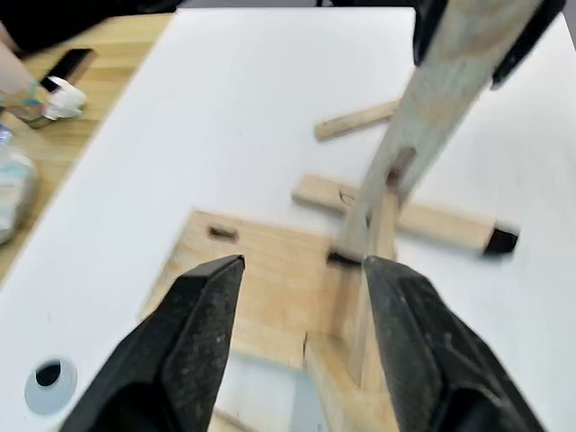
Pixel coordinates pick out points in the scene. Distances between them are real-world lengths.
Determine the distance from the spot at (434, 317) to the spot at (54, 375).
Answer:
distance from the spot at (434, 317) to the spot at (54, 375) is roughly 15.1 inches
Who's farther from the camera here, the spot at (54, 375) or the spot at (81, 118)?
Answer:
Looking at the spot at (54, 375) and the spot at (81, 118), the one further back is the spot at (81, 118).
What's the depth of the spot at (200, 313) in this frame?
Answer:
The camera depth at the spot at (200, 313) is 2.6 inches.
camera to the spot at (384, 322) distance pls
Answer:
The camera sees the spot at (384, 322) at a depth of 3.1 inches.
depth of the spot at (213, 306)
Answer:
Relative to the camera, the spot at (213, 306) sits at a depth of 2.9 inches.
Estimate the distance from the camera to the spot at (158, 40).
Answer:
Relative to the camera, the spot at (158, 40) sits at a depth of 19.9 inches.
